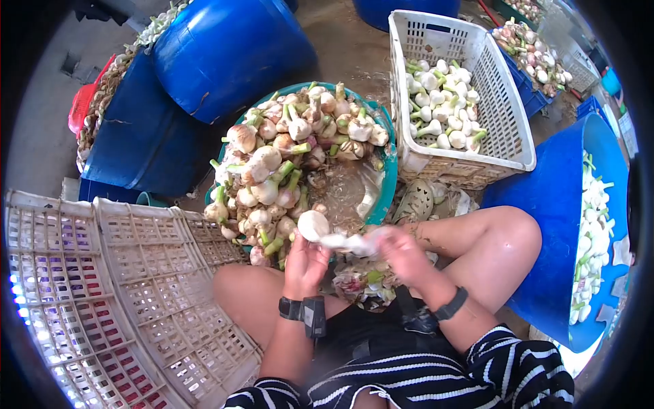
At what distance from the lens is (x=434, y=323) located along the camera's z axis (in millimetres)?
265

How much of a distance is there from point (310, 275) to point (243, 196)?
246 millimetres

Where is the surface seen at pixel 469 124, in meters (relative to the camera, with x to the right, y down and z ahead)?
(0.498, -0.283, 0.546)

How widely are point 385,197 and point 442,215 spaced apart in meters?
0.267

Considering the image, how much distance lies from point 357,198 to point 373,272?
0.215 m

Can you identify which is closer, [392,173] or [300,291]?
[300,291]

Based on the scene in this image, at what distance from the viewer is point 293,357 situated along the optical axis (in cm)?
28.2

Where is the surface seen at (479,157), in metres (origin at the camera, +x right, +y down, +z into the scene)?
(0.324, -0.104, 0.338)

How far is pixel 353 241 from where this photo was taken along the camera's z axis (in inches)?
11.81

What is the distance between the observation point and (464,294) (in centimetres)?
25.1

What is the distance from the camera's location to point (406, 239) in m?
0.282

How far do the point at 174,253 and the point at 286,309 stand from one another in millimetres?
328

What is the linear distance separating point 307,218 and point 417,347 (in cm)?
29.6

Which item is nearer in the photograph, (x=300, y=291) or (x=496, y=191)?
(x=300, y=291)

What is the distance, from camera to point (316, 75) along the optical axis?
76.6cm

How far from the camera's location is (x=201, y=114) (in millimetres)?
583

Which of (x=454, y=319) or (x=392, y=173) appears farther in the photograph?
(x=392, y=173)

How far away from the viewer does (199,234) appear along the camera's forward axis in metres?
0.577

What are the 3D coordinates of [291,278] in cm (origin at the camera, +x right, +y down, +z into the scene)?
(-5.5, 12.4, 34.4)

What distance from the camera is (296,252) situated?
0.363 metres

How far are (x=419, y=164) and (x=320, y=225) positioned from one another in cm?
29.4
